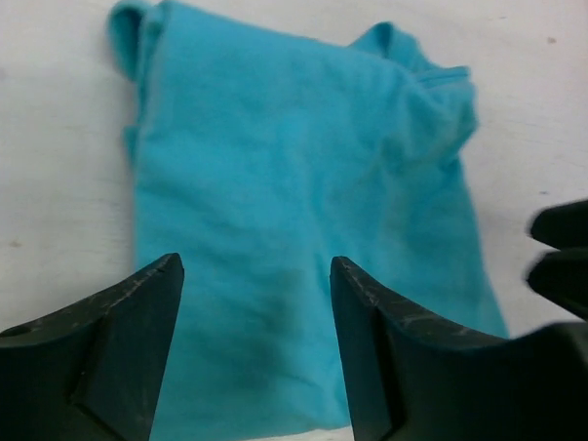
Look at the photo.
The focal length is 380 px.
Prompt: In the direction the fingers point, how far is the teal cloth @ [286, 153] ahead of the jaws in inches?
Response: about 2.3 inches

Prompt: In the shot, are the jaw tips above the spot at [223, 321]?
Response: yes

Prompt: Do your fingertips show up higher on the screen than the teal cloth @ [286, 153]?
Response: no

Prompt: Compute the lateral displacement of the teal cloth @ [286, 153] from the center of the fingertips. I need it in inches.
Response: 0.5 inches to the right

